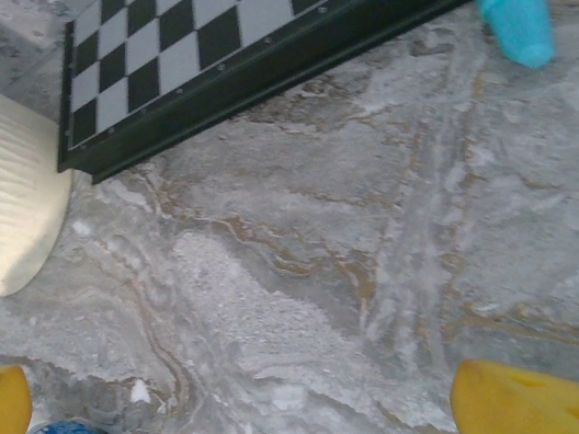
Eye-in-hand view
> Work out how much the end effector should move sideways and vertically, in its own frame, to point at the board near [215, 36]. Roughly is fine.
left by 16 millimetres / up by 62 millimetres
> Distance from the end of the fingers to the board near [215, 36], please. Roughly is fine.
~280 millimetres
